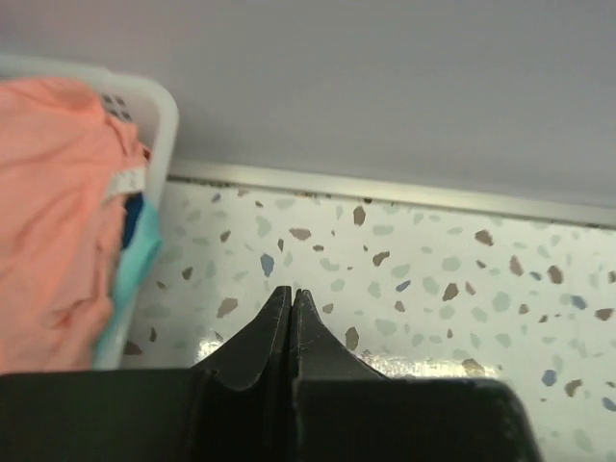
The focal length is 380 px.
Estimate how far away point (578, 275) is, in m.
0.371
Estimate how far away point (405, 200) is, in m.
0.387
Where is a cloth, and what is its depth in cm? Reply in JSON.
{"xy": [138, 259], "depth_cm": 22.8}
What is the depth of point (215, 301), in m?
0.342
